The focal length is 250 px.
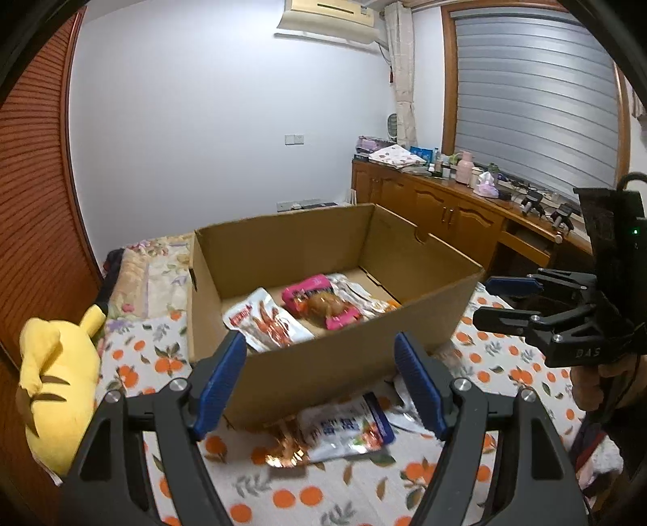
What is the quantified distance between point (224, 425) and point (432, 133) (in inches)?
89.78

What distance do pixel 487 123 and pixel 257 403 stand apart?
208.5cm

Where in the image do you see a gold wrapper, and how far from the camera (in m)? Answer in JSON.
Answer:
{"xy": [285, 445], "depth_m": 0.175}

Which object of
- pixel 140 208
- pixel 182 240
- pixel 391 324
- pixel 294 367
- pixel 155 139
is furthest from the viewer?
pixel 140 208

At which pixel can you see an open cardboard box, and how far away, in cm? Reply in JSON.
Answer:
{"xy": [332, 364], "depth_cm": 19.5}

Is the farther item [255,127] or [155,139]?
[255,127]

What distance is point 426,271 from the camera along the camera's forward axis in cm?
33.2

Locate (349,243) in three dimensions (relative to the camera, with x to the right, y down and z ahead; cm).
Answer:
(5.0, -4.5, 44.0)

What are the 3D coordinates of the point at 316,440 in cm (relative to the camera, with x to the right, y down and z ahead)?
(-0.5, 15.9, 19.1)

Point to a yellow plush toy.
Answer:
(57, 384)

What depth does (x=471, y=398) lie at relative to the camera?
6.3cm

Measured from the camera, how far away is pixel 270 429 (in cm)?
20.9

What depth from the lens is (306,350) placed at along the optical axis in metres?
0.17

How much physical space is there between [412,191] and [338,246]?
149.3cm

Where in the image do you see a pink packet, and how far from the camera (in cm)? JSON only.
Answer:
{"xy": [324, 306], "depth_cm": 33.4}

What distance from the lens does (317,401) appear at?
228mm

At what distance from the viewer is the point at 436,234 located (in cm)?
157.3

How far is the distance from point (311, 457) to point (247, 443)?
6.6cm

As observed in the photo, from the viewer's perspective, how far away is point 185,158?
1.57 meters

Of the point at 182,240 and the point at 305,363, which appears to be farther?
the point at 182,240

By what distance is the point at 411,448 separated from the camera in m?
0.19

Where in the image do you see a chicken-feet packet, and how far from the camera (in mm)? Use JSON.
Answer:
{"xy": [265, 322], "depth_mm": 315}
